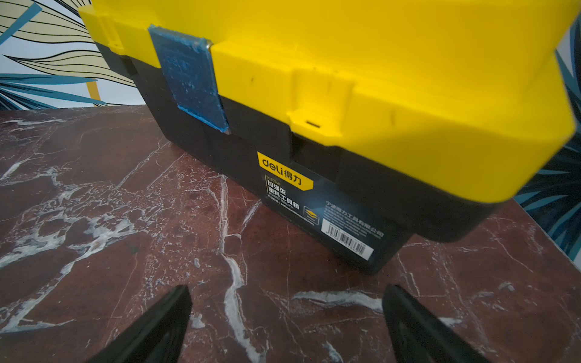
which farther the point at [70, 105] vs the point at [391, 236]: The point at [70, 105].
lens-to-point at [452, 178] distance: 7.2cm.
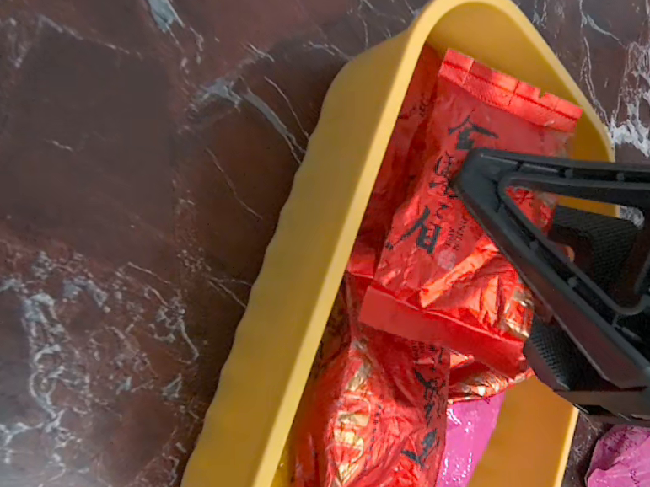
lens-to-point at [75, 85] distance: 19.0cm.
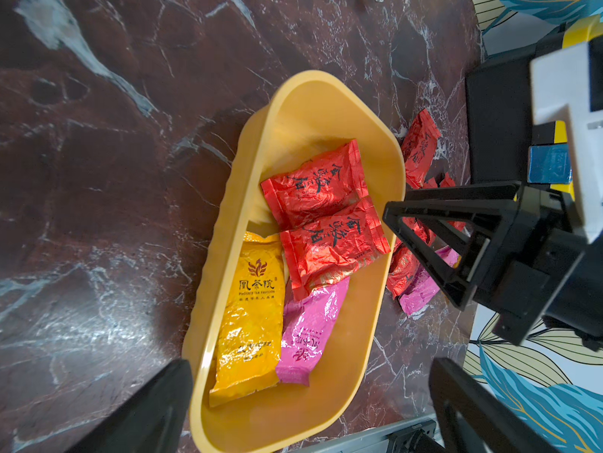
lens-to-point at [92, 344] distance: 16.0cm.
